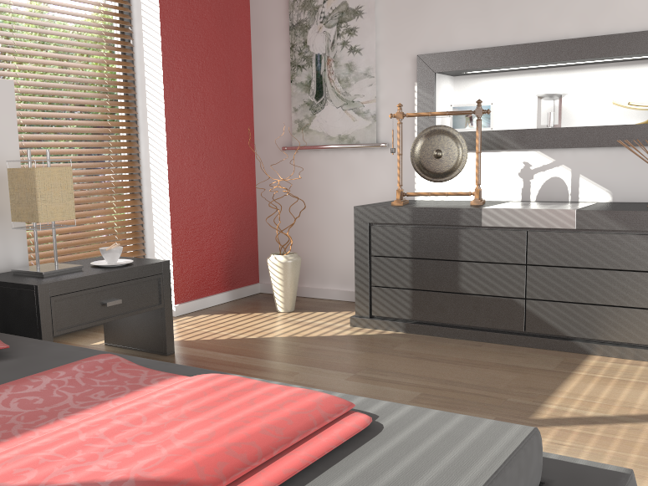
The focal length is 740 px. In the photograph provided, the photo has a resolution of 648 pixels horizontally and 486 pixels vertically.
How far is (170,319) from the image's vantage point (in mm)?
3249

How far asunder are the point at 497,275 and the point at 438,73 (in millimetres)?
1238

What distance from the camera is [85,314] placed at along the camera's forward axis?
284 centimetres

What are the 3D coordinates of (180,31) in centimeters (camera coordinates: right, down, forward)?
(-78, -114, 402)

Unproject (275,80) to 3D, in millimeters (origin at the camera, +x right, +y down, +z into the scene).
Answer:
(-294, -977, 4507)

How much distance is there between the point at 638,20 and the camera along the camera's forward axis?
3.47 metres

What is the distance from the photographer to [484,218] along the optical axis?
335 cm

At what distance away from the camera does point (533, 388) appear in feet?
8.93

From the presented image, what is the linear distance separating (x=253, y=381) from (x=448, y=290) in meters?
1.96

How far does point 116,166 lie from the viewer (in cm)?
388

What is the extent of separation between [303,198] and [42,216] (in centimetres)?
195

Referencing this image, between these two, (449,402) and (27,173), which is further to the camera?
(27,173)

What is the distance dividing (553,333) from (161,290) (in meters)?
1.71

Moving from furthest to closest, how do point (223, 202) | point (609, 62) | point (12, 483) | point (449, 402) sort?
point (223, 202), point (609, 62), point (449, 402), point (12, 483)

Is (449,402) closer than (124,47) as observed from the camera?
Yes

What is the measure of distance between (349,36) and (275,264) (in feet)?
4.40

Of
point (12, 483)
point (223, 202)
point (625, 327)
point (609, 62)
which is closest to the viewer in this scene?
point (12, 483)

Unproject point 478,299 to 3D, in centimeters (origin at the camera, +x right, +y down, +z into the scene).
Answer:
(70, 26, 341)

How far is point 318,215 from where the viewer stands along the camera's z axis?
4.46 meters

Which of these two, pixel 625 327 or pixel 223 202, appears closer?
pixel 625 327

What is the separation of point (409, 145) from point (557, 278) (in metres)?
1.24

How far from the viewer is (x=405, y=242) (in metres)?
3.56

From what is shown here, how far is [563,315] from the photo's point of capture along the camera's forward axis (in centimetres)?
322
